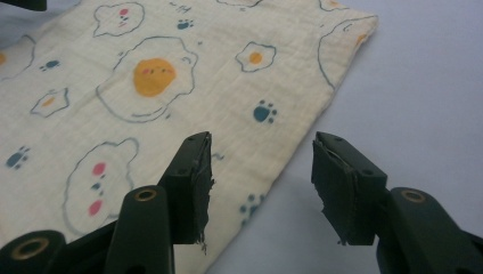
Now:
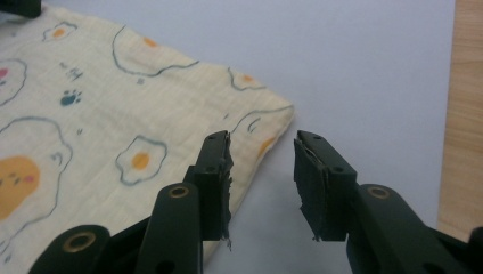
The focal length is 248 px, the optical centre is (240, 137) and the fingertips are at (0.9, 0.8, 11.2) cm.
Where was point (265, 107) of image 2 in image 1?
[355, 17]
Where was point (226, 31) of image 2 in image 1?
out of view
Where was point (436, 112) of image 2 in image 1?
out of view
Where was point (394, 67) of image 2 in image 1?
out of view
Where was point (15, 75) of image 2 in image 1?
[135, 13]
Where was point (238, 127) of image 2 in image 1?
[335, 29]
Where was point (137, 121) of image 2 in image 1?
[248, 32]
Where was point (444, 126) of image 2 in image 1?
out of view
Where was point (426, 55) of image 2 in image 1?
out of view
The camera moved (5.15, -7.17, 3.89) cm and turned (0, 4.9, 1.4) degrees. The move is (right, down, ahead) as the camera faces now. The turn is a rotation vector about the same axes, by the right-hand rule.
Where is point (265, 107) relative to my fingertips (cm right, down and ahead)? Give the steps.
Match in image 1: (355, 17)
Lens distortion: small
Without the rotation = (355, 17) rotated by (0, -4.9, -1.4) degrees = (327, 19)
Parallax in y = 19 - 107 = -88 px
Pixels from centre = 19 - 137 = -118 px
Depth = (focal length * move down - pixels from centre * move ahead) / parallax = (248 * (-7.17) - (-118) * 3.89) / (-88) = (-1778.16 - (-459.02)) / (-88) = -1319.14 / (-88) = 15.0 cm
Right of the camera = (x - centre x) * depth / focal length = (265 - 240) * 15.0 / 248 = 1.5 cm
Down from the camera = (y - centre y) * depth / focal length = (107 - 137) * 15.0 / 248 = -1.8 cm
From the fingertips = (right, down, depth) - fingertips = (1.5, -1.8, 15.0) - (0.9, 0.8, 11.2) = (0.6, -2.6, 3.8) cm
Between the fingers? no
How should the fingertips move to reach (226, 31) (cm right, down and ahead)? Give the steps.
Match in image 1: out of view, so can't triangulate
Depth: about 19.7 cm
Right of the camera = (x - centre x) * depth / focal length = (226 - 240) * 19.7 / 248 = -1.1 cm
Down from the camera = (y - centre y) * depth / focal length = (31 - 137) * 19.7 / 248 = -8.4 cm
From the fingertips = (right, down, depth) - fingertips = (-1.1, -8.4, 19.7) - (0.9, 0.8, 11.2) = (-2.0, -9.2, 8.5) cm
Between the fingers? no
